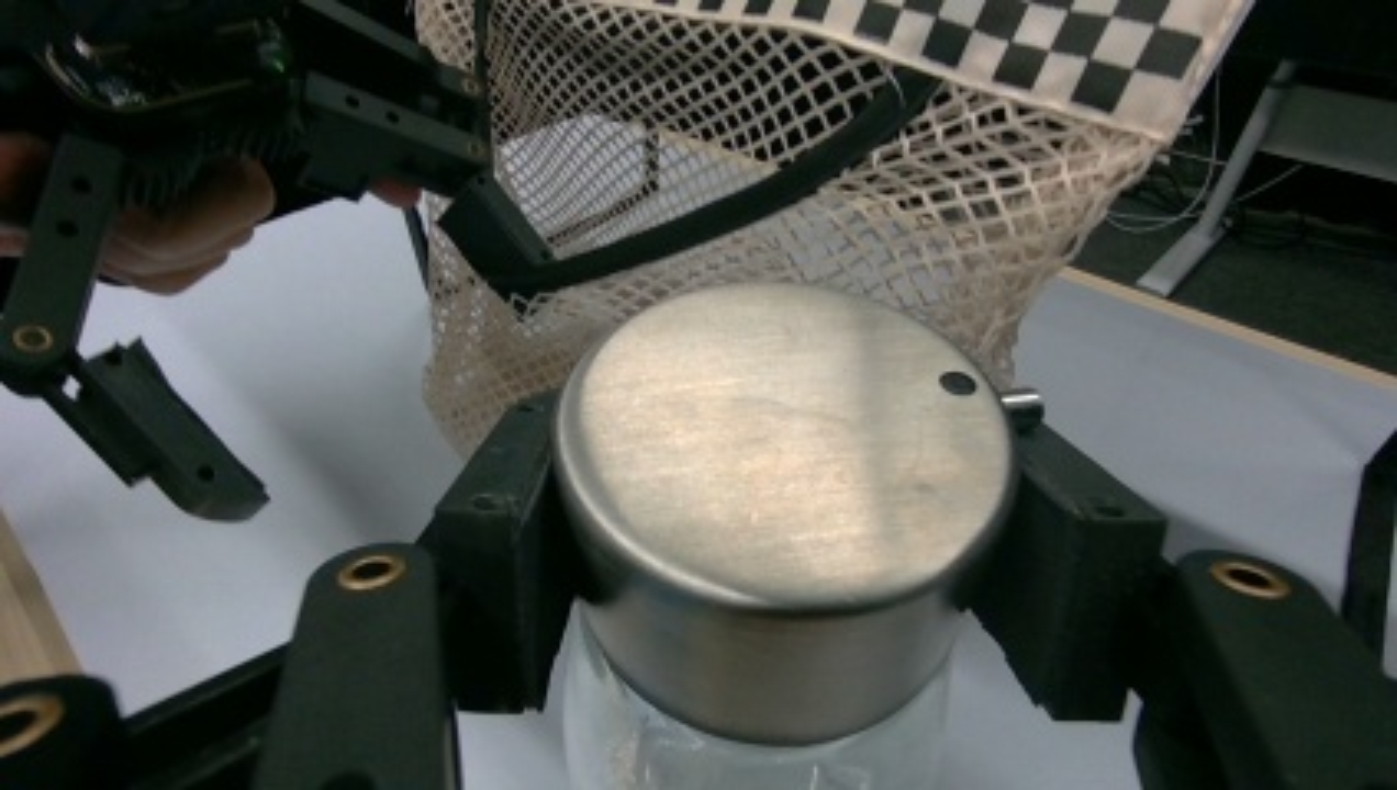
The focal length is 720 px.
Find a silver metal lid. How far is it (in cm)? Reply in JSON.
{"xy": [782, 436], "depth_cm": 7.2}
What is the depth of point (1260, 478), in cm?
32.6
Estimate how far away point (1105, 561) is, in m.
0.066
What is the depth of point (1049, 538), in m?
0.071
